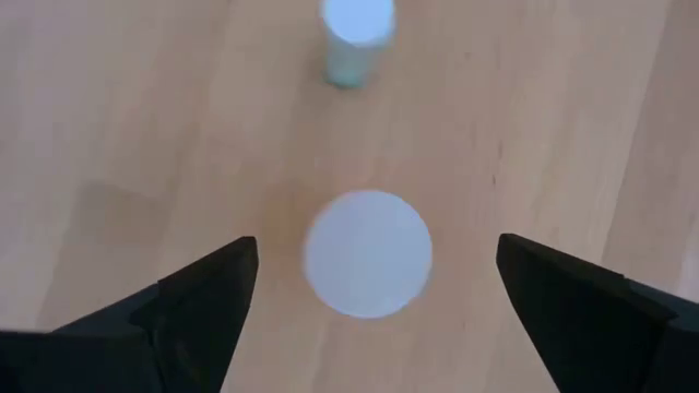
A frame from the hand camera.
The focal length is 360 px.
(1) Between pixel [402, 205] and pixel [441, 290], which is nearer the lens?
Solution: pixel [402, 205]
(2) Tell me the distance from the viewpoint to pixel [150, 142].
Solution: 182 mm
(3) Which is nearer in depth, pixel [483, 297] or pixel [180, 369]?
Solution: pixel [180, 369]
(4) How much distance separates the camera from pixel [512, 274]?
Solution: 103 mm
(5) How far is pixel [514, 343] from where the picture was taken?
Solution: 194 mm
